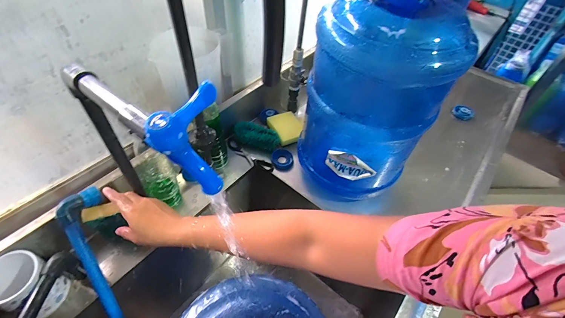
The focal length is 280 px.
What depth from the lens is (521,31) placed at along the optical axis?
2.113 metres

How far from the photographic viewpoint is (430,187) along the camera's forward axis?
0.695 meters

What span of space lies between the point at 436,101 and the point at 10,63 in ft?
2.223

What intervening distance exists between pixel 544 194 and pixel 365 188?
1937mm

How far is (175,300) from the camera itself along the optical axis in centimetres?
79.4

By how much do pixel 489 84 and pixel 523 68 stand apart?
1715 millimetres

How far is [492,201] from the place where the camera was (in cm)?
177.2

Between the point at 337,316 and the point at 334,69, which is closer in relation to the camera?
the point at 334,69

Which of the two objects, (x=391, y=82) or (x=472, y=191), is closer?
(x=391, y=82)

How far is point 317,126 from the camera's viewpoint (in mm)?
540

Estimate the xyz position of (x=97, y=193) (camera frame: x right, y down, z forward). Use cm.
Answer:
(-32.4, 6.0, 48.9)

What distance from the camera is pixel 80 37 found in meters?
0.491

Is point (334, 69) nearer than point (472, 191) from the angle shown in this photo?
Yes

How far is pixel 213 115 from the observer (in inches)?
22.97

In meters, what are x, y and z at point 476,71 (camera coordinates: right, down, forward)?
(0.702, -0.316, 1.009)

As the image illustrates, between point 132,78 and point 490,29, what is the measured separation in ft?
5.351

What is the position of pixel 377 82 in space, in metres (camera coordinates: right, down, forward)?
(0.135, -0.108, 0.397)

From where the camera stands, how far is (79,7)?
18.45 inches

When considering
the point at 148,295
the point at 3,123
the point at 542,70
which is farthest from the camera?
the point at 542,70

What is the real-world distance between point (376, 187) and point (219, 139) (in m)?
0.366

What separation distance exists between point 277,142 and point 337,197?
204mm

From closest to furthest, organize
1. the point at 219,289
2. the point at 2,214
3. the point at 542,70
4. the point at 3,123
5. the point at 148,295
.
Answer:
the point at 219,289
the point at 3,123
the point at 2,214
the point at 148,295
the point at 542,70

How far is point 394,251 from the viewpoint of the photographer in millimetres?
272
